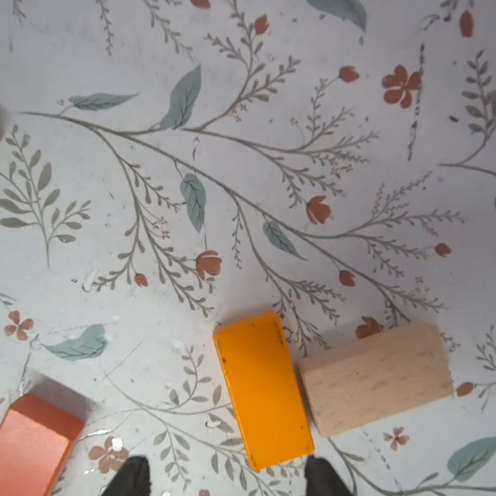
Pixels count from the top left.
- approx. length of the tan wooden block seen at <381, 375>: 60 millimetres.
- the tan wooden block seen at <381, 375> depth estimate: 149 millimetres.
